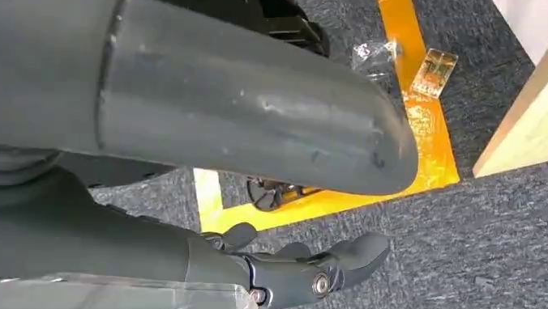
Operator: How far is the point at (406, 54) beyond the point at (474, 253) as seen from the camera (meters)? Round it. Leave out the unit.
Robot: 0.11
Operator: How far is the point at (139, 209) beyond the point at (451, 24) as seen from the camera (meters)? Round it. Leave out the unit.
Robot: 0.22
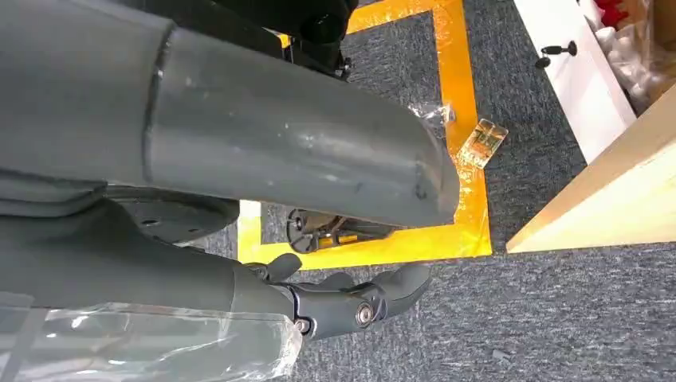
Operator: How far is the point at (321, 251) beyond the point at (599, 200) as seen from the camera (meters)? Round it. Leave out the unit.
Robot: 0.52
